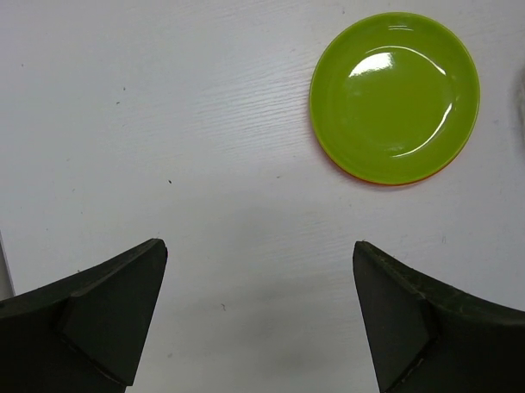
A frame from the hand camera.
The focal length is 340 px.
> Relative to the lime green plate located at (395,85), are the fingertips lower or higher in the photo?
Lower
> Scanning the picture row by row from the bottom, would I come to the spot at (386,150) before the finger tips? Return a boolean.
False
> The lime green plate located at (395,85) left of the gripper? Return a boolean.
False
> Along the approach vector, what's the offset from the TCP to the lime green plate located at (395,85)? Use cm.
20.9
